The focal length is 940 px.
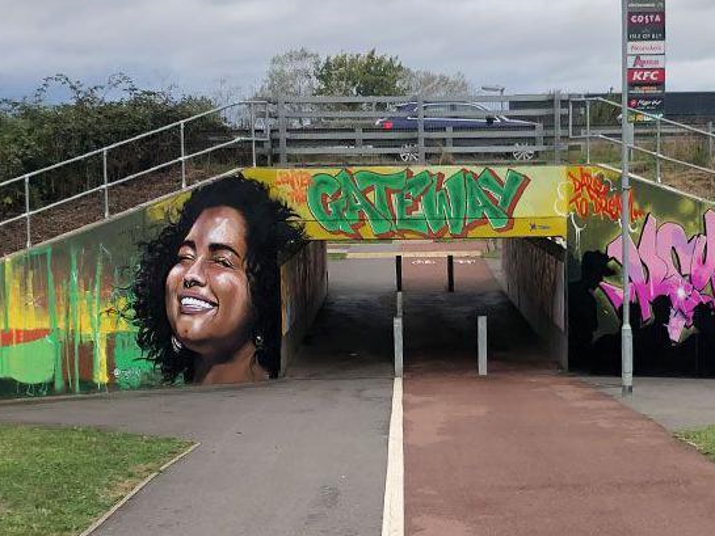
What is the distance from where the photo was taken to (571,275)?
736 inches

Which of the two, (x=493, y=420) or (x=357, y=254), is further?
(x=357, y=254)

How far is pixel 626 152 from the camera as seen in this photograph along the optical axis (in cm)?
1626

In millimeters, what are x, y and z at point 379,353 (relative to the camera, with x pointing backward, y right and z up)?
(-22861, 547, -2061)

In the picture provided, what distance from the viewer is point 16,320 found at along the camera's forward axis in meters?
16.9

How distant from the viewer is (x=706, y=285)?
17.5 meters

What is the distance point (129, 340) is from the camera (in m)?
17.8

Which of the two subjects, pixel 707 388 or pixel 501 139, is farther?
pixel 501 139

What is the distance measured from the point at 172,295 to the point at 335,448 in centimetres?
732

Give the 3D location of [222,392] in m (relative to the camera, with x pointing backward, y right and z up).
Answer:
(-17.43, -2.45, -2.27)

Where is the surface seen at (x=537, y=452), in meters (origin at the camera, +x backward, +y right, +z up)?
(-11.09, 2.13, -2.19)

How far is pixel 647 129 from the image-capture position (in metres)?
21.4

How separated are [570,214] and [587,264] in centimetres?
107

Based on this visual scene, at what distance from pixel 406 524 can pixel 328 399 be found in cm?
810

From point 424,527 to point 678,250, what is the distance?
11.3 metres

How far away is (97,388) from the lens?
1758cm

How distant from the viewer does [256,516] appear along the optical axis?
8492 mm

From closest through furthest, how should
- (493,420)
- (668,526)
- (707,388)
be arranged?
(668,526), (493,420), (707,388)

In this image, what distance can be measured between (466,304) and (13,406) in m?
18.2

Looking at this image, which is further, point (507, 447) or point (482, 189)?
point (482, 189)

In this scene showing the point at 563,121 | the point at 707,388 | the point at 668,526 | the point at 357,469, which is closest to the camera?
the point at 668,526

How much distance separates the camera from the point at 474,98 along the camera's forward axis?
18.8 metres

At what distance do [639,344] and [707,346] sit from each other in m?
1.27
